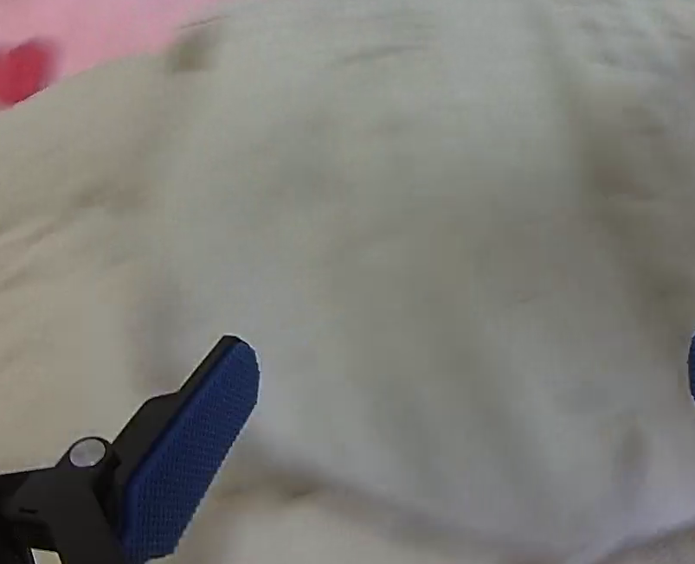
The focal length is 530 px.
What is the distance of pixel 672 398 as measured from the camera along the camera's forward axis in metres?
0.15

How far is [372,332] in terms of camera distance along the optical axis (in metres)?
0.17

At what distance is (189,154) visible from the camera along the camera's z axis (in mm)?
208

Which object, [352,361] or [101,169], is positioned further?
[101,169]

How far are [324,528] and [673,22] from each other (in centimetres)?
26.8

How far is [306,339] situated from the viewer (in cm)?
17.0

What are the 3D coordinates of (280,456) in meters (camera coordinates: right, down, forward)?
(-0.021, 0.052, 0.153)

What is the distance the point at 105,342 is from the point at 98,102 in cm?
13.0

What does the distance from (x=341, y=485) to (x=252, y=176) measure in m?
0.11

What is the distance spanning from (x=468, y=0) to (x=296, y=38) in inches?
3.35

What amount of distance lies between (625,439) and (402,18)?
19.5 centimetres

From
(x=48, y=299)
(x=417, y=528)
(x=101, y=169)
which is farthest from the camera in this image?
(x=101, y=169)

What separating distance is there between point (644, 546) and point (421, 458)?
7.5 centimetres

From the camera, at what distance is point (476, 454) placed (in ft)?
0.49

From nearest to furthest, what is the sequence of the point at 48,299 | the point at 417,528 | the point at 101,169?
1. the point at 417,528
2. the point at 48,299
3. the point at 101,169

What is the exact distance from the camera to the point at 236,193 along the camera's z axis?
0.20 m

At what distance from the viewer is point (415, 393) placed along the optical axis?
160mm

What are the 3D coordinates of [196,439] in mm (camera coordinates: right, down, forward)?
(-28, 28, 90)

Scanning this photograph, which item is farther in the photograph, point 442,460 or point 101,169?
point 101,169

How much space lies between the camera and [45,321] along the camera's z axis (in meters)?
0.17

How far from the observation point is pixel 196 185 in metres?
0.20

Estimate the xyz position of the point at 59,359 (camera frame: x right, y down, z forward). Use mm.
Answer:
(-99, 29, 161)
